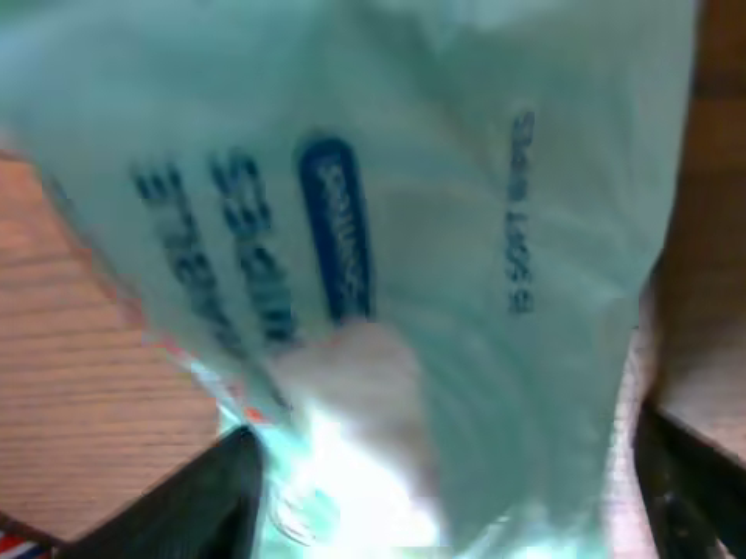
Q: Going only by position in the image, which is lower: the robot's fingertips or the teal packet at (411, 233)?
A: the robot's fingertips
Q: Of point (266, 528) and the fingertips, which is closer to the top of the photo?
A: the fingertips
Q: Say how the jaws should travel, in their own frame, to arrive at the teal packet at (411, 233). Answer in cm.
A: left 0.3; up 4.8; back 0.7
